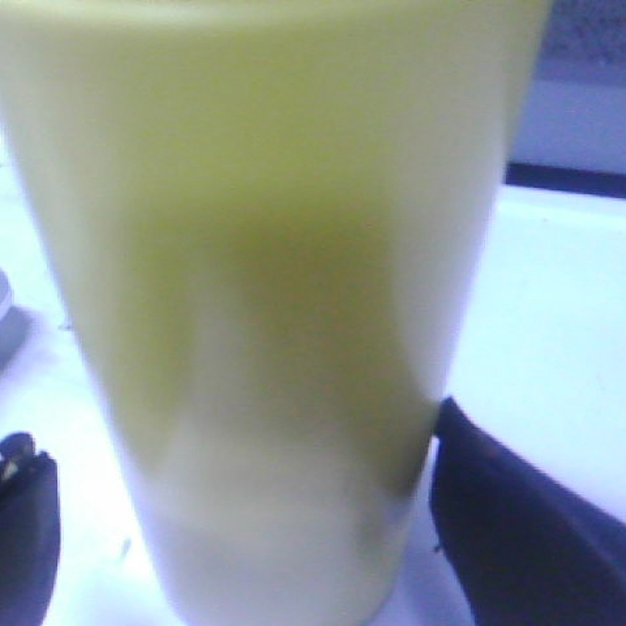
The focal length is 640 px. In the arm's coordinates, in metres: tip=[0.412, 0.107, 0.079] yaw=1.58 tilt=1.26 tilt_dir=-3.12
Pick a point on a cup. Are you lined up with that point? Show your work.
Cup: at (261, 181)
Going straight down, the gripper lands at: (255, 622)
Offset right in the picture ≈ 0.005 m
Offset up in the picture ≈ -0.015 m (as if seen from straight overhead; perspective puts the point's pixel above the landing spot)
Picture right, in the arm's axes = (cos(yaw), sin(yaw)) = (cos(1.58), sin(1.58)) = (-0.009, 1.000)
Picture up, in the arm's axes = (-sin(yaw), cos(yaw)) = (-1.000, -0.009)
Move = offset right · picture right + offset up · picture up = 0.005 · (-0.009, 1.000) + (-0.015) · (-1.000, -0.009) = (0.015, 0.005) m
Goal = tip + move = (0.412, 0.107) + (0.015, 0.005) = (0.427, 0.112) m
Distance to move = √(0.015² + 0.005²) = 0.016 m
Lined up (within 0.02 m)? 0.016 < 0.02, so yes
